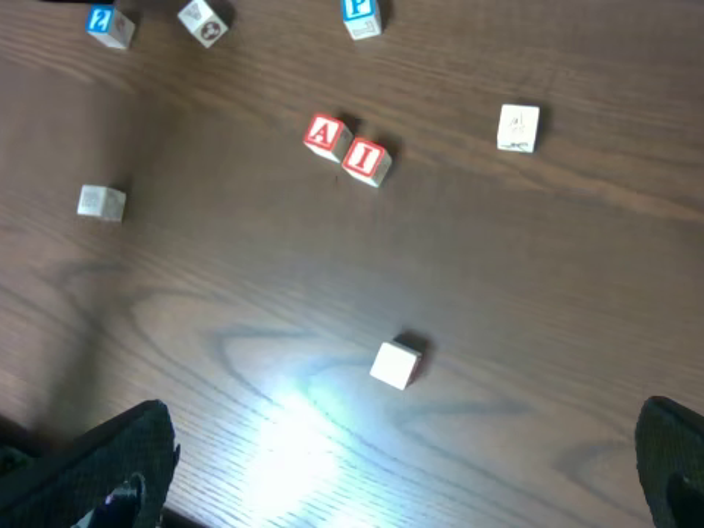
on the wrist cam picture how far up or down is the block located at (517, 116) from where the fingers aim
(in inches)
Up by 0.7 inches
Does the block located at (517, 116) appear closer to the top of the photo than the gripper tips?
Yes
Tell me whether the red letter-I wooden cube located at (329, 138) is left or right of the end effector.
Left
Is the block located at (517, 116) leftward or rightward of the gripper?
Right
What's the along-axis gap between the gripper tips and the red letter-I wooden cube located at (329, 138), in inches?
14.2 inches
